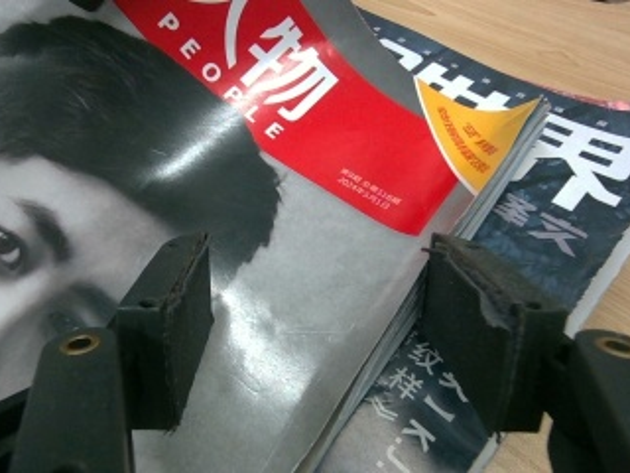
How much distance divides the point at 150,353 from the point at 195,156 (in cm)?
7.4

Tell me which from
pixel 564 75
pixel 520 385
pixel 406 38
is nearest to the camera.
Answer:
pixel 520 385

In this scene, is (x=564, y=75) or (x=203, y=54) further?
(x=564, y=75)

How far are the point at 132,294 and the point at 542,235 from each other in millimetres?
113

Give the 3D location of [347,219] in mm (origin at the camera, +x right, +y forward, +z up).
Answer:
(8, 108, 4)

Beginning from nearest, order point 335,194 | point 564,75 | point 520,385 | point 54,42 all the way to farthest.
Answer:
point 520,385 < point 335,194 < point 54,42 < point 564,75

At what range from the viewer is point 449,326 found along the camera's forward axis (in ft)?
0.275

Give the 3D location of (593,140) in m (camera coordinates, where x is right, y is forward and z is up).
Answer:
(0.093, 0.150, 0.032)

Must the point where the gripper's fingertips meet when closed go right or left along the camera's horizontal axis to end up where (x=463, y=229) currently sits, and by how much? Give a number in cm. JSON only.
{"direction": "right", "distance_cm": 3.7}

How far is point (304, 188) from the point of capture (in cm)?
11.7

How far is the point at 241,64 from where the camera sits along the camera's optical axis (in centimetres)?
15.1

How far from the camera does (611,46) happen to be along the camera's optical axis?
24.9 centimetres

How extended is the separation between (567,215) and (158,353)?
0.121 metres

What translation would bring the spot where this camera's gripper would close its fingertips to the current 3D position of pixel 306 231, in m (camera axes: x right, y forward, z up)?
(-0.002, -0.008, 0.008)

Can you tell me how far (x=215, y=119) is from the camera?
0.461ft

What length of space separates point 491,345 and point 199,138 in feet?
0.324

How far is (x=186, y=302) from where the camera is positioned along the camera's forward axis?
0.238 ft

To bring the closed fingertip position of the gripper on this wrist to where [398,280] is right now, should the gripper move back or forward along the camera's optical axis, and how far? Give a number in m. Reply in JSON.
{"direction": "back", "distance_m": 0.018}

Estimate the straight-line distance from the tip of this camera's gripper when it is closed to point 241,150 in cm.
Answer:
4.1

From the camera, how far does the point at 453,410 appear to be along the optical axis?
9.9 centimetres

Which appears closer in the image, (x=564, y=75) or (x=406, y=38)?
(x=406, y=38)

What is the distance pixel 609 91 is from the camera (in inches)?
8.88

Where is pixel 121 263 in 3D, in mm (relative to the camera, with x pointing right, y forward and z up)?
(-47, 99, -6)

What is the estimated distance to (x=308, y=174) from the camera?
0.409 ft

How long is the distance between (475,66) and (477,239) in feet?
0.303

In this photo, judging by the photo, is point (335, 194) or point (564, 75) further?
point (564, 75)

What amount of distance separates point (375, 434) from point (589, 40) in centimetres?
26.1
